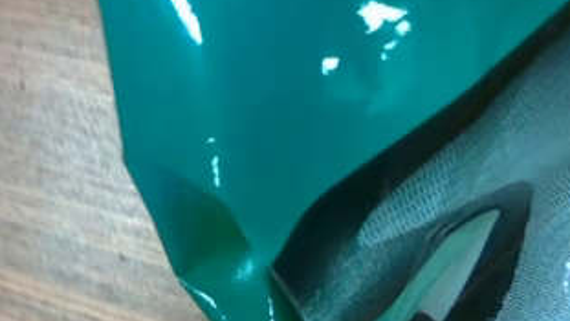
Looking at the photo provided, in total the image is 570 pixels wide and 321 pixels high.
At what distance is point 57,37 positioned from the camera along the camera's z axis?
18.5cm

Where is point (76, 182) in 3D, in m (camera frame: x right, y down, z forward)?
(-0.060, 0.007, 0.176)

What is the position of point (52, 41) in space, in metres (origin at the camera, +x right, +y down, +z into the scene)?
(-0.069, -0.035, 0.185)

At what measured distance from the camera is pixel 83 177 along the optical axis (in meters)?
0.175

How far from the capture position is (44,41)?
0.610 ft

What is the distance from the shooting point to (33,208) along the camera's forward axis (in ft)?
0.583

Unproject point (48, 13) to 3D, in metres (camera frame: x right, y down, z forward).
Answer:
(-0.071, -0.044, 0.187)

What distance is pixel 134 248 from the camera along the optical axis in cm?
16.8

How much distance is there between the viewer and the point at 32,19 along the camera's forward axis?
188 millimetres

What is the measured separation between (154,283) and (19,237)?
4.5 cm

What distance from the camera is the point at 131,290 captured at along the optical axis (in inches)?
6.54

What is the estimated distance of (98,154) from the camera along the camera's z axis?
0.175 meters

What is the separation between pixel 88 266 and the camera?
0.559 feet
